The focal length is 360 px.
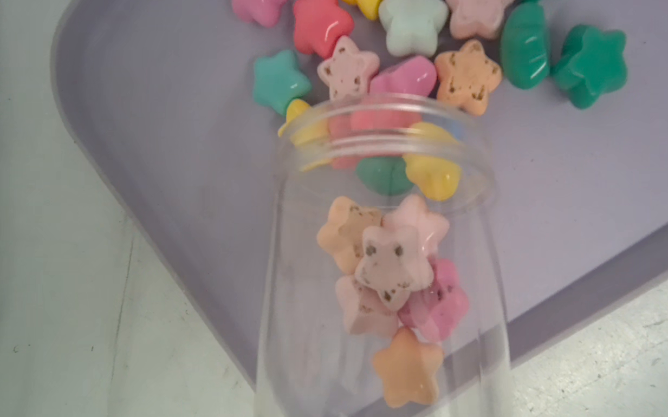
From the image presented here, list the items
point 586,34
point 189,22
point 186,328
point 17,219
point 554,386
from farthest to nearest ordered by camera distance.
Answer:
point 17,219
point 186,328
point 189,22
point 554,386
point 586,34

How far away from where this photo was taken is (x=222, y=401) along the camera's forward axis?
0.185 m

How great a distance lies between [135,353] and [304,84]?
0.513 feet

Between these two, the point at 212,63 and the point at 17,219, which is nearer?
the point at 212,63

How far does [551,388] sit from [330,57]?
0.148 meters

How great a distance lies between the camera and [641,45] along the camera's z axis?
112mm

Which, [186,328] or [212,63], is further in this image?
[186,328]

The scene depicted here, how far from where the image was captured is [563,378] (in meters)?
0.133

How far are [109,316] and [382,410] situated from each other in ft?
0.608

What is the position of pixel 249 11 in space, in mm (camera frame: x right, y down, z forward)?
(-30, -69, 148)

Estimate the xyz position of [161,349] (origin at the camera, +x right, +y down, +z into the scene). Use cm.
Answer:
(-8.6, 6.8, 19.2)

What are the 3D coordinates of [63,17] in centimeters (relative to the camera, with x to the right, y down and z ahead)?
(-11.2, -7.4, 17.5)

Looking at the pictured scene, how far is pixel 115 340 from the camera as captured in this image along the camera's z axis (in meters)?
0.200

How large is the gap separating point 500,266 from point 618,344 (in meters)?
0.053

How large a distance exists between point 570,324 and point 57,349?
0.256m

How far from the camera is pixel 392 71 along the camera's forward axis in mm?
126

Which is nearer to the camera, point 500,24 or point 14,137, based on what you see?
point 500,24

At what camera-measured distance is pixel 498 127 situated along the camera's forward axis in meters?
0.128

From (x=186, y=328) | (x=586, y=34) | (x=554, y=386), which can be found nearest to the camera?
(x=586, y=34)

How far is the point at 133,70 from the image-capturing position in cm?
17.1

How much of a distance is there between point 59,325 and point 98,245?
0.178ft

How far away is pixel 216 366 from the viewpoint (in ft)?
0.601

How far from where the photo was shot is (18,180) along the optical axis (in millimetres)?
204
